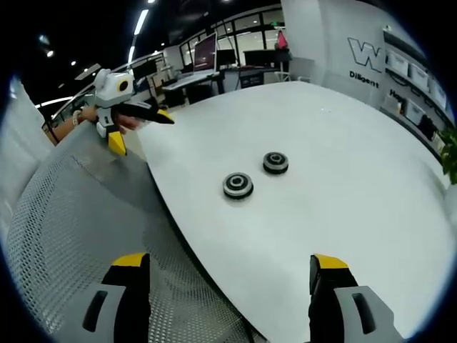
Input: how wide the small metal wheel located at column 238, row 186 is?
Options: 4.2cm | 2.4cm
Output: 4.2cm
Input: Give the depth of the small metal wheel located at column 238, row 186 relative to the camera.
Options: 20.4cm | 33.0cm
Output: 20.4cm
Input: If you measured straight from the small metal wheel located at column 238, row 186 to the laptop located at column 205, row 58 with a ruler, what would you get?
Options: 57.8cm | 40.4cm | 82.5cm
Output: 82.5cm
